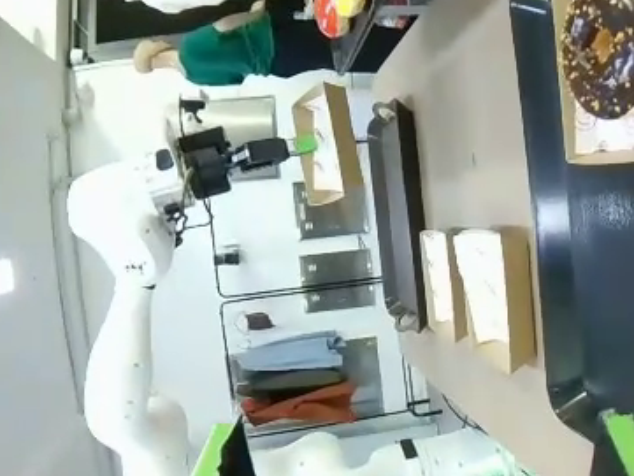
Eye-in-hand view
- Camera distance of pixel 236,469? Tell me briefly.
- From the viewpoint of this photo, pixel 236,469 is 4.9in away.
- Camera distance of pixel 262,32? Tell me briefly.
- From the viewpoint of this photo, pixel 262,32 is 114.1in away.
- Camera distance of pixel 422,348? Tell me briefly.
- From the viewpoint of this photo, pixel 422,348 is 43.0in away.
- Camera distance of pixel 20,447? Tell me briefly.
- From the viewpoint of this photo, pixel 20,447 is 122.0in away.
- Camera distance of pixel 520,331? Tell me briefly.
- From the viewpoint of this photo, pixel 520,331 is 23.6in away.
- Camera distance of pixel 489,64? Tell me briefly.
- From the viewpoint of this photo, pixel 489,64 is 25.2in away.
